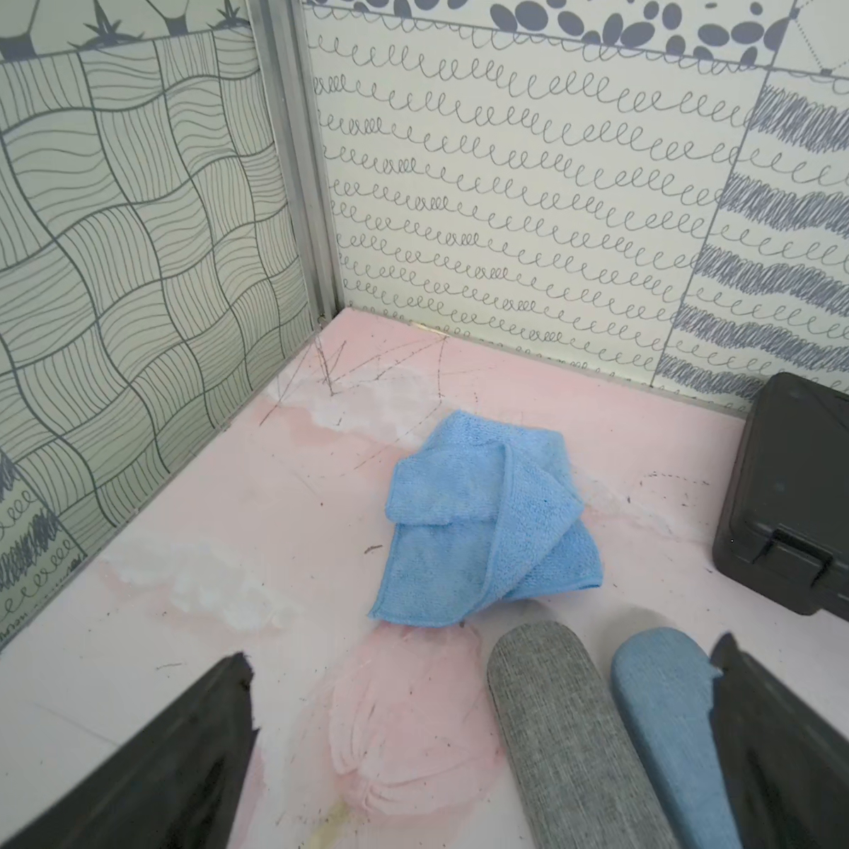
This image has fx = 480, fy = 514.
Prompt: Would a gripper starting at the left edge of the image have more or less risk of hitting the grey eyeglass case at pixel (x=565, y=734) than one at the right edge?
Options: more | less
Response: less

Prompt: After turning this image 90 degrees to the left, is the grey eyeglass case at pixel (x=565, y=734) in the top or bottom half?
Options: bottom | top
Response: top

